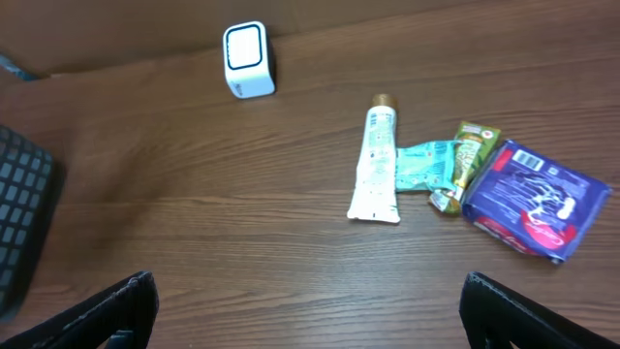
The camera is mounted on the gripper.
The off-center distance of the green tea packet at <477, 137> from the gripper centerline is 0.24 metres to the right.
The gap from the gripper tips to the purple packet at <533, 202> is around 0.40 metres.
The left/right displacement of the teal packet at <424, 160> relative to the tool tip is 0.17 metres to the right.
Along the tool axis, the white tube at <373, 203> sits beyond the tool tip by 0.34 metres.
